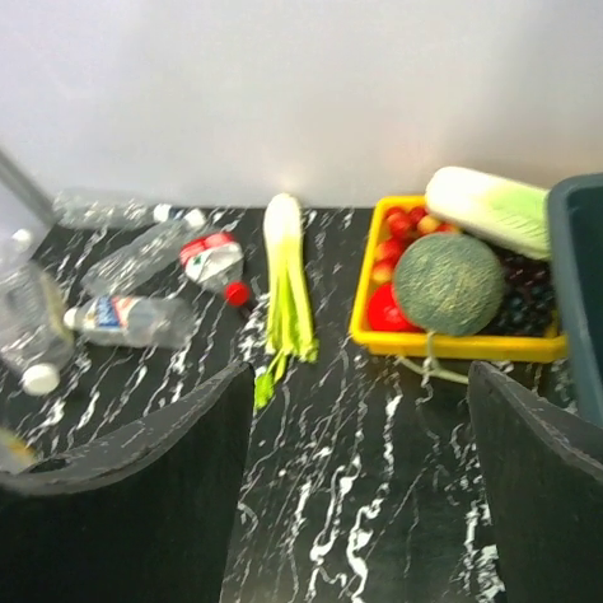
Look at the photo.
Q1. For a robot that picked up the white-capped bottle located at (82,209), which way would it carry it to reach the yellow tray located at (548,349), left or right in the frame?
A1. right

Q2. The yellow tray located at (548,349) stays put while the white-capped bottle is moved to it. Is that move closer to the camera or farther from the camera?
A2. closer

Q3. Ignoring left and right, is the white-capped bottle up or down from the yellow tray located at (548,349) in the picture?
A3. up

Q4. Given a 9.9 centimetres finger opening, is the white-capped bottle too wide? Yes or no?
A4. no

